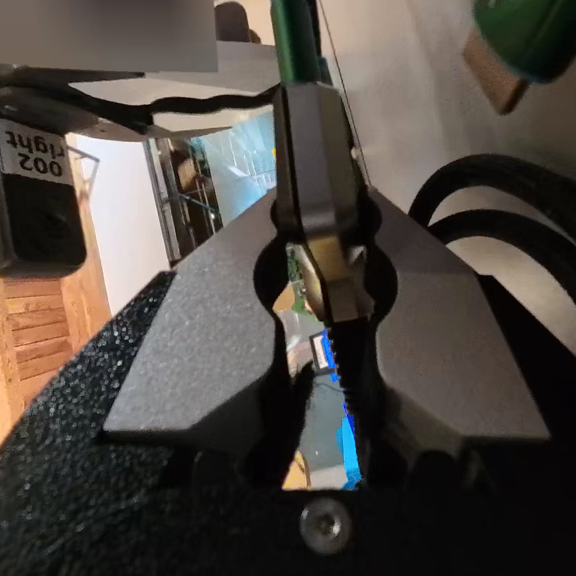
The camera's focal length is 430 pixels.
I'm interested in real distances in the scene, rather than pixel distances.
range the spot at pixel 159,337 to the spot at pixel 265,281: 3 centimetres.
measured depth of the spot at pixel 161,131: 23 centimetres.
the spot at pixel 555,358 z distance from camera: 7 centimetres.
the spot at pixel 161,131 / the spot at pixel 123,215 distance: 431 centimetres.
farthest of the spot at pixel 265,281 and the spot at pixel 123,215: The spot at pixel 123,215.
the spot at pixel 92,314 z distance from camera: 420 centimetres.
